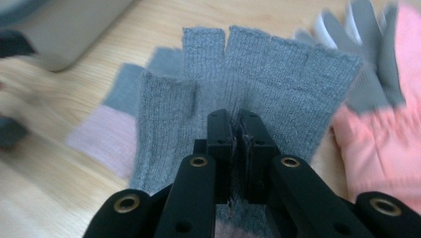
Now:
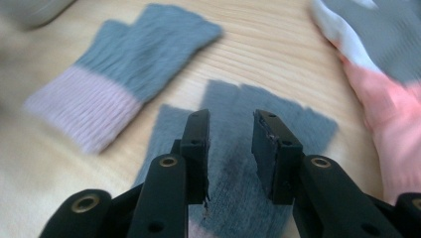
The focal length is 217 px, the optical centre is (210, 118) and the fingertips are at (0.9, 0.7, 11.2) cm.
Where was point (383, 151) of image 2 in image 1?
[347, 164]
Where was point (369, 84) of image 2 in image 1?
[337, 115]
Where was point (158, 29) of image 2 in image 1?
[168, 69]
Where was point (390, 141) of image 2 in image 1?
[351, 157]
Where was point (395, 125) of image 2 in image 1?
[353, 146]
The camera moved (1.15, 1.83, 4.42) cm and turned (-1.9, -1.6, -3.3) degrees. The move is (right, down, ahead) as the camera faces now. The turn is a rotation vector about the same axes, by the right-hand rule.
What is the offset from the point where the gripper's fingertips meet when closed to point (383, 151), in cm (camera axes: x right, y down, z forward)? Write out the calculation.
In image 1: (347, 164)
Lens distortion: small
With the camera's turn undone = (347, 164) rotated by (1.9, 1.6, 3.3) degrees = (352, 165)
Parallax in x = 352 - 383 = -31 px
Pixels from centre = 352 - 210 = 142 px
Depth = (focal length * move right - pixels from centre * move ahead) / parallax = (217 * 1.15 - 142 * 4.42) / (-31) = (249.55 - 627.64) / (-31) = -378.09 / (-31) = 12.2 cm
Right of the camera ≈ 9.9 cm
Down from the camera ≈ 1.9 cm
From the fingertips = (right, down, depth) - fingertips = (9.9, 1.9, 12.2) - (0.9, 0.7, 11.2) = (9.0, 1.2, 1.0) cm
Between the fingers? no
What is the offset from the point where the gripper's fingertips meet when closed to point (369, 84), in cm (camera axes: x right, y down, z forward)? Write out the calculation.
In image 1: (337, 115)
Lens distortion: small
With the camera's turn undone = (337, 115) rotated by (1.9, 1.6, 3.3) degrees = (346, 115)
Parallax in y = 115 - 84 = 31 px
Pixels from centre = 115 - 118 = -3 px
Depth = (focal length * move down - pixels from centre * move ahead) / parallax = (217 * 1.83 - (-3) * 4.42) / 31 = (397.11 - (-13.26)) / 31 = 410.37 / 31 = 13.2 cm
Right of the camera = (x - centre x) * depth / focal length = (369 - 210) * 13.2 / 217 = 9.7 cm
Down from the camera = (y - centre y) * depth / focal length = (84 - 118) * 13.2 / 217 = -2.1 cm
From the fingertips = (right, down, depth) - fingertips = (9.7, -2.1, 13.2) - (0.9, 0.7, 11.2) = (8.8, -2.8, 2.0) cm
Between the fingers? no
